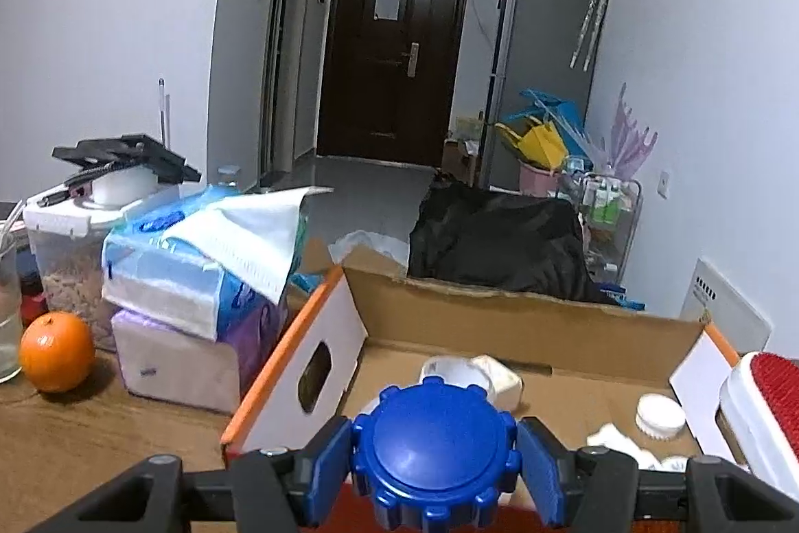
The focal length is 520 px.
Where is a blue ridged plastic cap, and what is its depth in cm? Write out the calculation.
Pixel: (437, 456)
Opposite edges: (354, 479), (514, 438)
Size in the image = √((514 - 354)² + (479 - 438)²) = 165 px
Real size ≈ 4.6 cm
Depth = focal length · real size / size in the image = 520 · 4.6 / 165 = 14.5 cm
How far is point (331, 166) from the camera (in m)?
4.13
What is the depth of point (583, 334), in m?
0.42
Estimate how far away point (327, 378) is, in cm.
33.9
